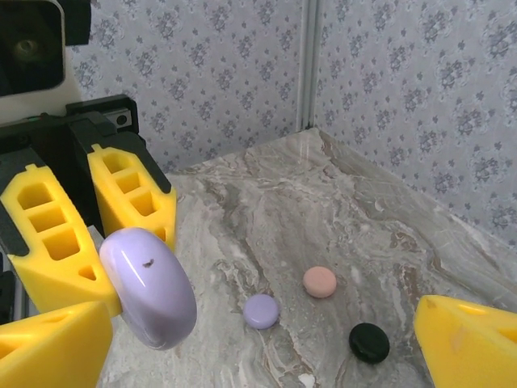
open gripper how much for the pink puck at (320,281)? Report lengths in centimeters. 4.9 cm
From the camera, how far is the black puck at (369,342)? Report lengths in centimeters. 39.1 cm
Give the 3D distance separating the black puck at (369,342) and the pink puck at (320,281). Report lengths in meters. 0.104 m
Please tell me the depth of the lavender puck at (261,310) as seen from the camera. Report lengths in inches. 16.9 in
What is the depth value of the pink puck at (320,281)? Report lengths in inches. 18.3 in
